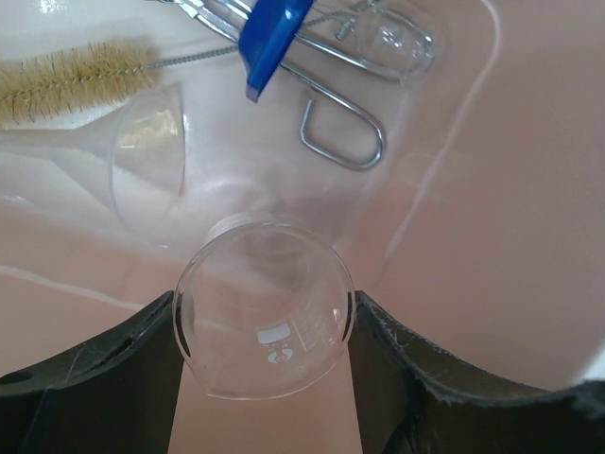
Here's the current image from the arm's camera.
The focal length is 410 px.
Query: What's the depth to the pink tub at pixel column 544, row 189?
Result: Estimated at 0.128 m.
Query: What's the distance from my viewpoint to the bristle brush at pixel column 43, row 85?
Result: The bristle brush at pixel column 43, row 85 sits about 0.184 m away.
Query: Kindly provide the distance between point column 188, row 66 and the bristle brush at pixel column 43, row 85.
Result: It comes to 0.068 m.
Query: Does point column 60, row 244 or point column 580, row 61 sit farther from the camera?
Result: Point column 60, row 244 is deeper.
Query: Less than 0.06 m between the lens and point column 409, row 431? (Y/N)
Result: N
